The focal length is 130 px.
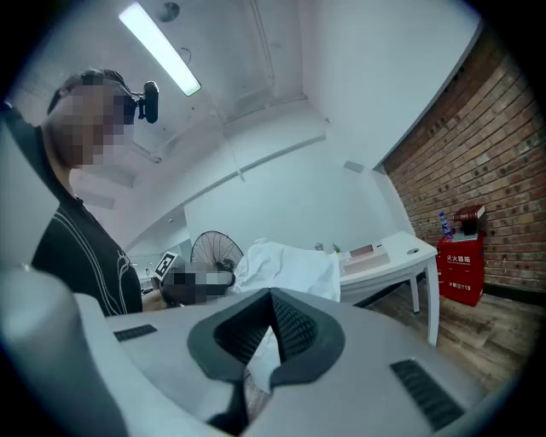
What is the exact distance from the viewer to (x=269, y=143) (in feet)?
4.986

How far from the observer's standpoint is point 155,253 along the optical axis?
90.69 inches

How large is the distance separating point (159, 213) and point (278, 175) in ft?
6.611

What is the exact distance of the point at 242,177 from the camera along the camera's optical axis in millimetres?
1559

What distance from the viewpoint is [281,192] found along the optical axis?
144.0 cm

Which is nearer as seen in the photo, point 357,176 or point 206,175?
point 357,176

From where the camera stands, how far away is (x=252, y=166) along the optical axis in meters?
1.549

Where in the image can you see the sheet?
(294, 265)

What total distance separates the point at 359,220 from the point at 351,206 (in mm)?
183

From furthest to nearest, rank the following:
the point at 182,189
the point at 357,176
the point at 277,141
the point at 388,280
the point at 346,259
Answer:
the point at 182,189 > the point at 277,141 > the point at 357,176 > the point at 346,259 > the point at 388,280

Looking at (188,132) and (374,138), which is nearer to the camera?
(374,138)

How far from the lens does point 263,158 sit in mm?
1505

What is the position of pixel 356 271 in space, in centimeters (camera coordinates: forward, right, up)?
(57.9, 42.9, -27.6)

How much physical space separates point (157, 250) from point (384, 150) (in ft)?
13.426

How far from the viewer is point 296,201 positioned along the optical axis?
1396mm

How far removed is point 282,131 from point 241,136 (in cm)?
59.3

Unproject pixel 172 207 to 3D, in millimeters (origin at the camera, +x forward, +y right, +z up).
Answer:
(1666, -1536, 169)

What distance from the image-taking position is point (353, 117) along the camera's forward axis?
3.246 feet
